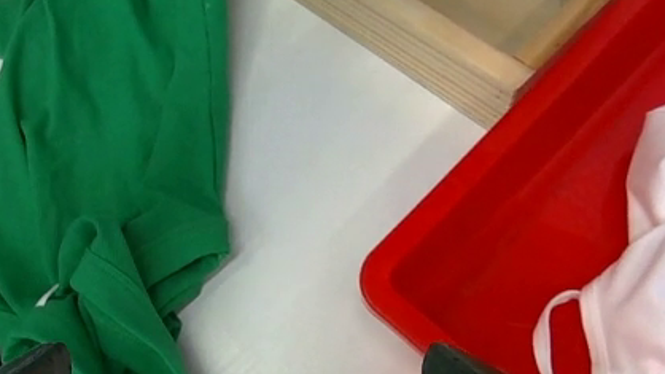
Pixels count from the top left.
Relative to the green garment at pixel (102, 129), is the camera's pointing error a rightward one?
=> yes
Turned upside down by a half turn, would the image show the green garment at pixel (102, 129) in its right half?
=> yes
